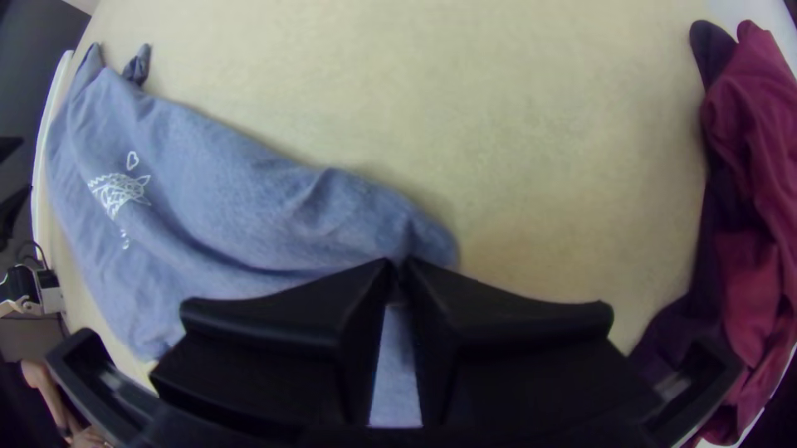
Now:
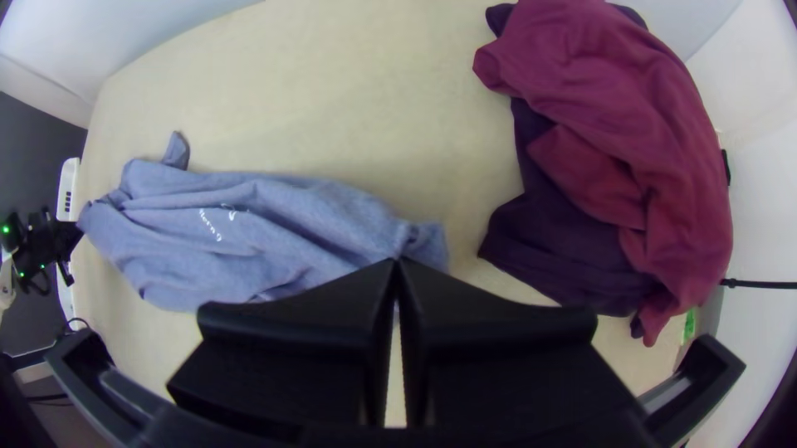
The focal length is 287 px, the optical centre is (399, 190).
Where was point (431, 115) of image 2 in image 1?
[632, 137]
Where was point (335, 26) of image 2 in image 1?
out of view
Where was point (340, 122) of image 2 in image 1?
[483, 81]
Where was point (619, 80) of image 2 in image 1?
out of view
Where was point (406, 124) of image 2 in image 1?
[598, 135]
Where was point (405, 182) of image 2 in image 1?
[576, 243]
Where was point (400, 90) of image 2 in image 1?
[593, 70]
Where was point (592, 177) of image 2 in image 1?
[758, 309]
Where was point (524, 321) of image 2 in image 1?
on the gripper
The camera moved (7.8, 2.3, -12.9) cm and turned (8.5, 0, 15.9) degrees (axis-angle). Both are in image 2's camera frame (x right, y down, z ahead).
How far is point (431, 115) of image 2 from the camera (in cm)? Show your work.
In image 1: (632, 137)
Lens distortion: too large to triangulate
Depth: about 23.9 cm
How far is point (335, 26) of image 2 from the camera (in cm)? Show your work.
In image 1: out of view, so can't triangulate
Depth: about 27.5 cm
